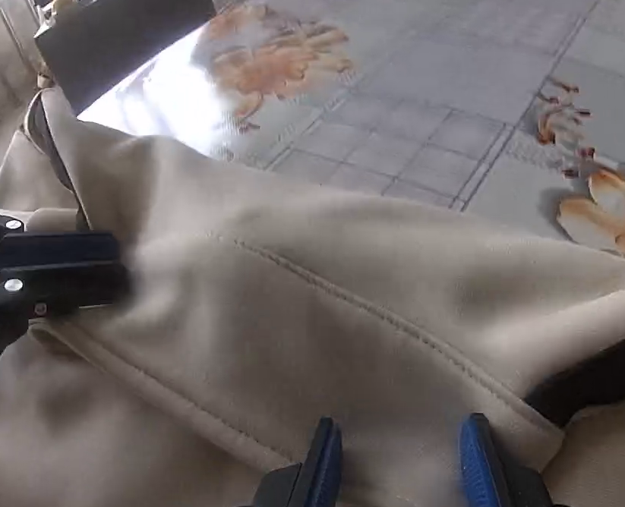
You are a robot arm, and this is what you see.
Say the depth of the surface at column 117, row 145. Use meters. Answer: Its depth is about 0.218m.
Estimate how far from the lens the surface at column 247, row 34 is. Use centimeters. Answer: About 36.7cm from the camera.
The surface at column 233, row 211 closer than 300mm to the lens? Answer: yep
